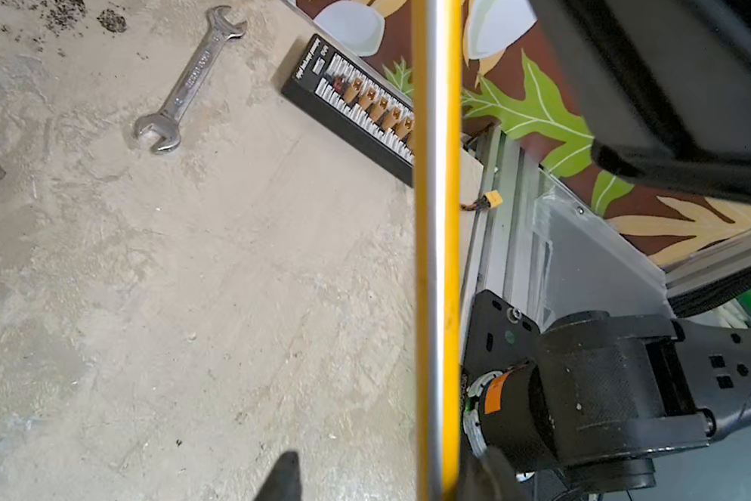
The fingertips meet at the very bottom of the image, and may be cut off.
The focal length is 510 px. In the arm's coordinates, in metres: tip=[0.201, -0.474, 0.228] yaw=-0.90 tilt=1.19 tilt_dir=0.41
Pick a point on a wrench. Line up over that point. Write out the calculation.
Wrench: at (188, 78)
Where the gripper would land: (390, 481)
Offset right in the picture: about -0.046 m
Offset up in the picture: about 0.269 m
Picture right, in the arm's axes = (cos(yaw), sin(yaw)) = (cos(-0.90), sin(-0.90)) = (0.622, -0.783)
Picture up, in the arm's axes = (-sin(yaw), cos(yaw)) = (0.783, 0.622)
Move = offset right * picture right + offset up * picture up = -0.046 * (0.622, -0.783) + 0.269 * (0.783, 0.622) = (0.182, 0.203) m
New position = tip + move = (0.201, -0.474) + (0.182, 0.203) = (0.383, -0.271) m
Distance to move = sqrt(0.182^2 + 0.203^2) = 0.273 m
Lined up before moving (within 0.02 m)? 0.273 >= 0.02, so no
